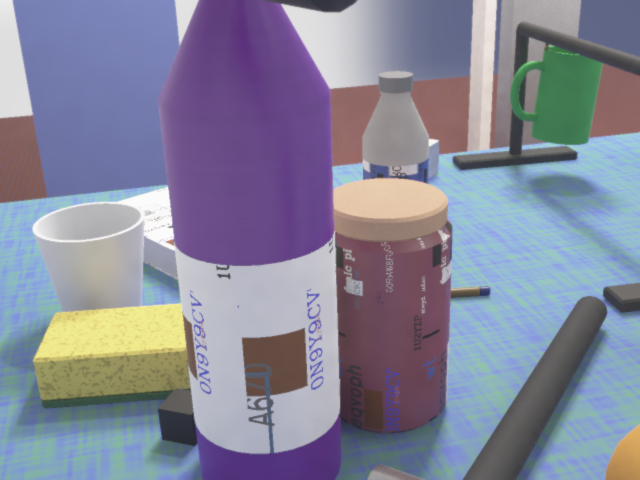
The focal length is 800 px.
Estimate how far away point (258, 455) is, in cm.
44.3
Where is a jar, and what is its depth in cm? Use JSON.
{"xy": [392, 302], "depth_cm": 47.6}
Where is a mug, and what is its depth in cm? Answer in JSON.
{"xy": [560, 96], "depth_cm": 91.5}
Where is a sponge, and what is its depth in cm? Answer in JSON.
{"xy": [112, 356], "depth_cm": 54.8}
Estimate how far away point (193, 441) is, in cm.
51.3
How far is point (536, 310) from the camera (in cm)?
66.7
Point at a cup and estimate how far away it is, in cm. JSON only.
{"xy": [96, 260], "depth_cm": 61.9}
